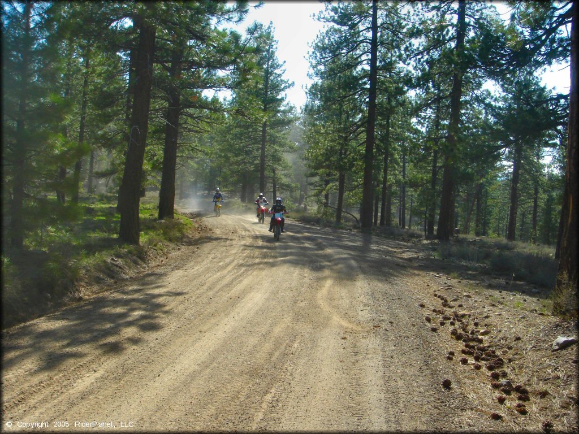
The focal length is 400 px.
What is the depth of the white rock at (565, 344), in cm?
515.6
